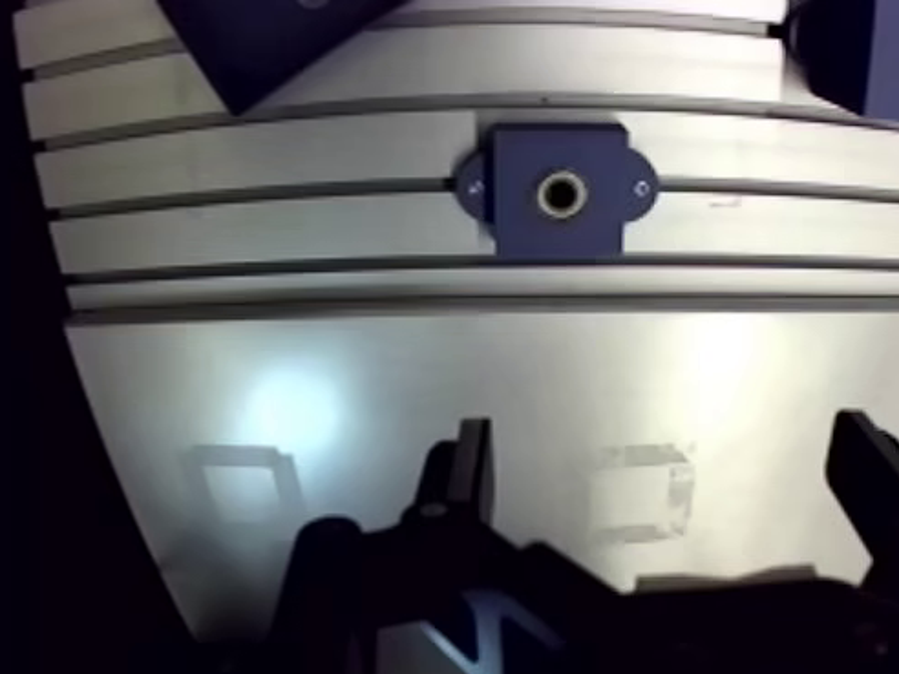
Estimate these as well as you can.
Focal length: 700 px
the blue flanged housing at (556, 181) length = 11.9 cm
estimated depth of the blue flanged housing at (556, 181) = 38.6 cm
